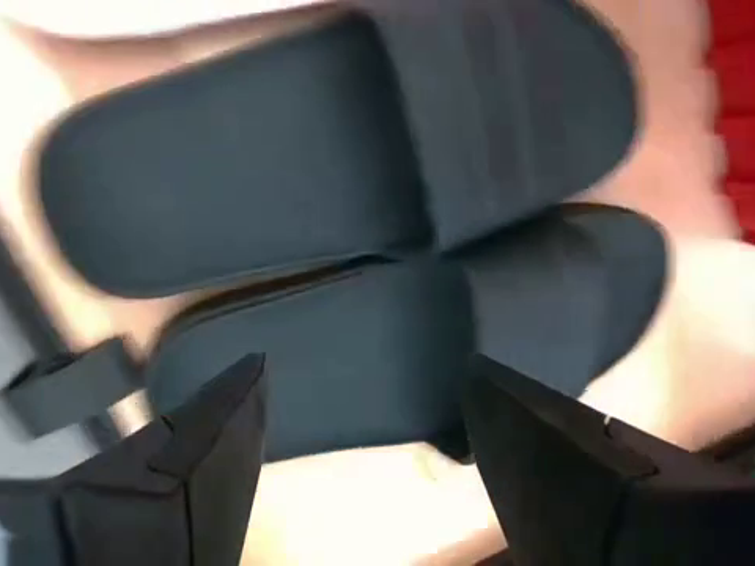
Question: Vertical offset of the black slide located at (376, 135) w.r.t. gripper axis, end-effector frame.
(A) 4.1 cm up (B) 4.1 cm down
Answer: (A) 4.1 cm up

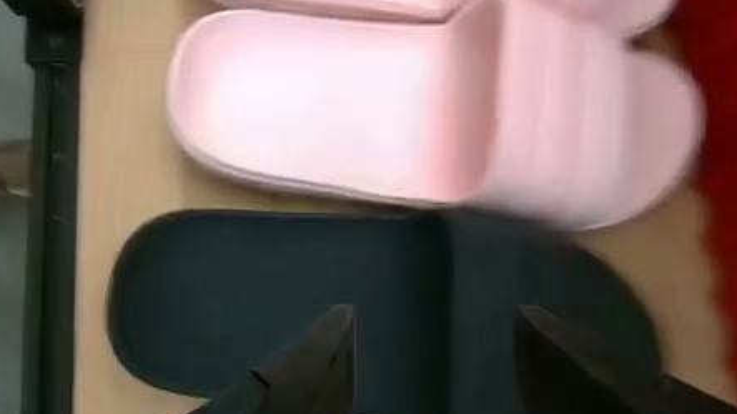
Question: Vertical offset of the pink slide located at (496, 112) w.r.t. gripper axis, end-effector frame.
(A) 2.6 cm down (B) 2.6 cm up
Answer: (B) 2.6 cm up

